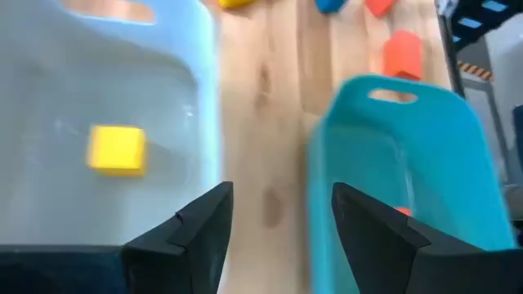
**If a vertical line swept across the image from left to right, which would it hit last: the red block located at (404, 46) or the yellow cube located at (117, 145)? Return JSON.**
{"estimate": "the red block"}

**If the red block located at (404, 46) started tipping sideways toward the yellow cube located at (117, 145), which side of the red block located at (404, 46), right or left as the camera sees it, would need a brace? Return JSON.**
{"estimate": "left"}

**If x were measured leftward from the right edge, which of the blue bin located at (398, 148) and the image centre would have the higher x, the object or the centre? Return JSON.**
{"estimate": "the centre"}

